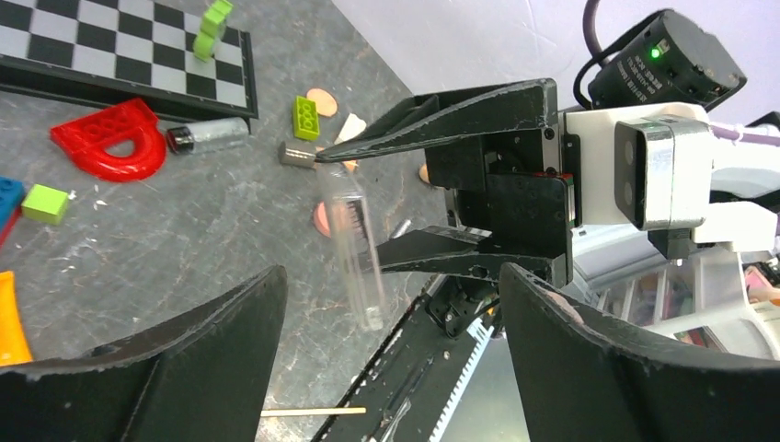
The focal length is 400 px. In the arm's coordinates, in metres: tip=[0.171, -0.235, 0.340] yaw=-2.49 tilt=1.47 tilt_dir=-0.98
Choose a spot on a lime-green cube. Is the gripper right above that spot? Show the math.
Lime-green cube: pixel (44, 204)
Going straight down, the gripper lands at: (363, 291)
Error right in the image ≈ -0.184 m
Error up in the image ≈ 0.144 m
Image right, in the arm's axes = (cos(yaw), sin(yaw)) = (cos(-2.49), sin(-2.49)) = (-0.795, -0.606)
Image up, in the arm's axes = (-sin(yaw), cos(yaw)) = (0.606, -0.795)
Move = error right · image right + error up · image up = -0.184 · (-0.795, -0.606) + 0.144 · (0.606, -0.795) = (0.234, -0.003) m
New position = tip + move = (0.171, -0.235) + (0.234, -0.003) = (0.405, -0.238) m
Distance to move = √(0.234² + (-0.003)²) = 0.234 m
Lined up (within 0.02 m)? 0.234 ≥ 0.02, so no
